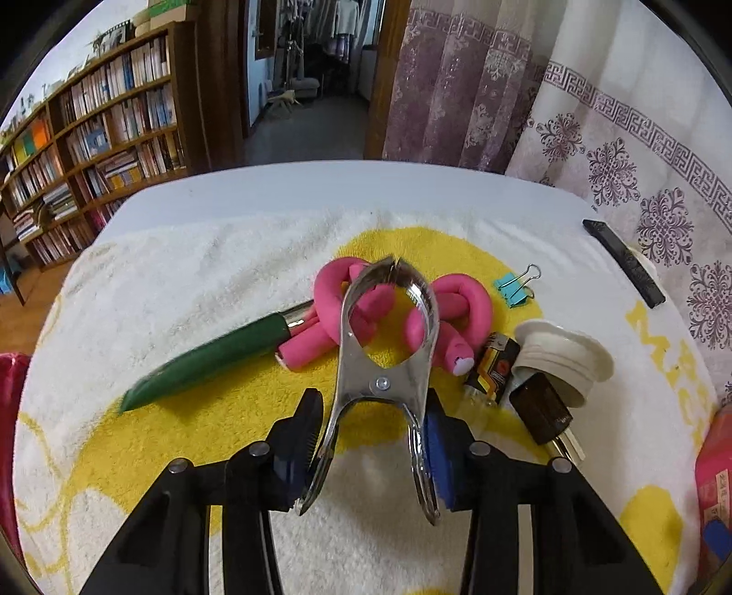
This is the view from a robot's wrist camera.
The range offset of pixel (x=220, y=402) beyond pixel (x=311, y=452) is four centimetres.
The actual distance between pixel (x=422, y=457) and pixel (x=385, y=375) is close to three centimetres.
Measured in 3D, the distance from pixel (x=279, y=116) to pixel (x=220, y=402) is three hundred fifty-one centimetres.
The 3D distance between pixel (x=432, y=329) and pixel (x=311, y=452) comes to seven centimetres.
